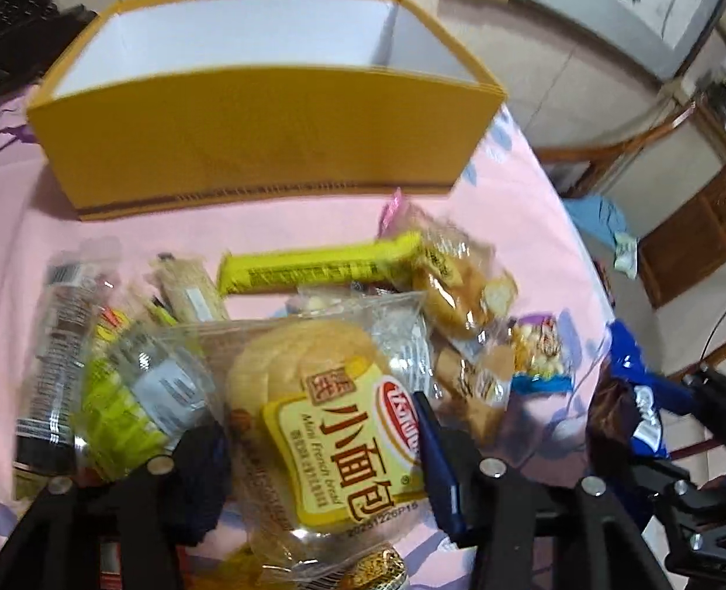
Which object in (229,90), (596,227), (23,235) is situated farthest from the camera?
(596,227)

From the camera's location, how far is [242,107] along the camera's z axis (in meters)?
0.187

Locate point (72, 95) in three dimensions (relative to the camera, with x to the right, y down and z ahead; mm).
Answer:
(-162, -119, 132)

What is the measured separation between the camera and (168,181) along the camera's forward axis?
222mm

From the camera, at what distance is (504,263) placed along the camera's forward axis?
0.300m

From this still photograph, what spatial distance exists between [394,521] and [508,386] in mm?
142

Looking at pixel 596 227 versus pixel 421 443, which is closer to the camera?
pixel 421 443

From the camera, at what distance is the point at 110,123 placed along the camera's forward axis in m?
0.160

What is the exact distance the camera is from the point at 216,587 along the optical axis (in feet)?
0.458

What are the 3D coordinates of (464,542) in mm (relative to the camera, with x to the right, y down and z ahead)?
(24, 55, 64)

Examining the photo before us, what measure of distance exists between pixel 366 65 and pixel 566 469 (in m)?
0.486

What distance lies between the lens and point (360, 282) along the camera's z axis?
0.231 meters

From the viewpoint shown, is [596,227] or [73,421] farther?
[596,227]

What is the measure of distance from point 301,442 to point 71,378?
5.78 inches

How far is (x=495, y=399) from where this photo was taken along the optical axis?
8.03 inches

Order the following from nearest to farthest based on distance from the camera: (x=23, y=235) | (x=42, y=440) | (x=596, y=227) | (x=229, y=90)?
1. (x=42, y=440)
2. (x=229, y=90)
3. (x=23, y=235)
4. (x=596, y=227)

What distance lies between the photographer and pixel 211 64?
33.4 cm

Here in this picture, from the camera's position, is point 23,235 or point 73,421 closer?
point 73,421

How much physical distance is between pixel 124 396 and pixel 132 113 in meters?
0.164

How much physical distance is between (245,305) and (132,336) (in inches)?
3.10

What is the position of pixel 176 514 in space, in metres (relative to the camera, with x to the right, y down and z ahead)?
(-0.038, 0.046, 0.058)

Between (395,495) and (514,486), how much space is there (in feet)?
0.117

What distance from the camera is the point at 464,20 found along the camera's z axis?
18.10 inches
